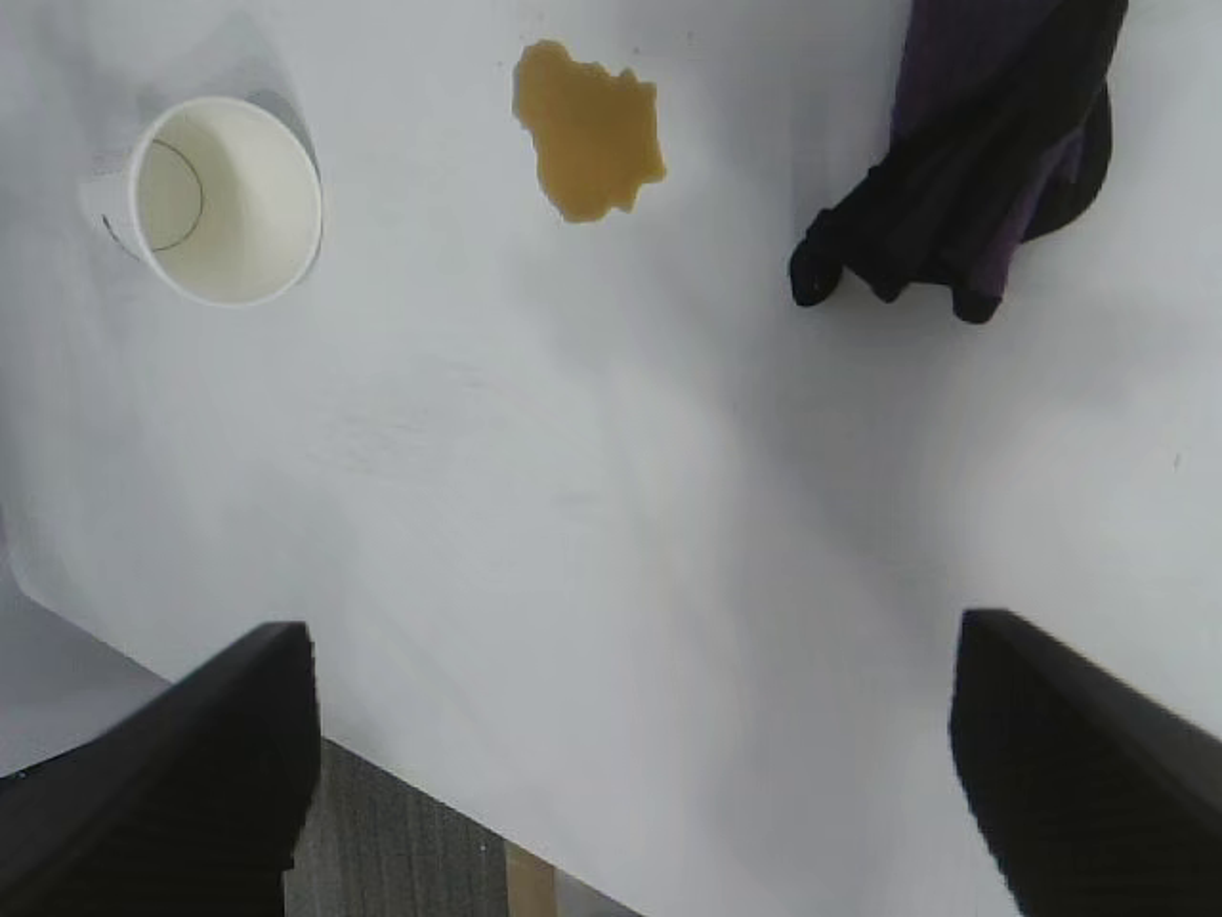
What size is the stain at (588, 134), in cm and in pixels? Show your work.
Physical size ≈ 5.4 cm
Opposite edges: (580, 61), (599, 220)
Size in the image = sqrt((599 - 580)^2 + (220 - 61)^2) = 160 px
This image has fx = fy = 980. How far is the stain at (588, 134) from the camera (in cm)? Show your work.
Depth = focal length * physical size / size in the image = 980 * 5.4 / 160 = 33.1 cm
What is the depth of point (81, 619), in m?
0.645
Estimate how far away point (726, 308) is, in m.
0.320
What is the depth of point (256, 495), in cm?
50.0
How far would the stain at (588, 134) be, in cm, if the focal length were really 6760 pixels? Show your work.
Depth = focal length * physical size / size in the image = 6760 * 5.4 / 160 = 228.2 cm
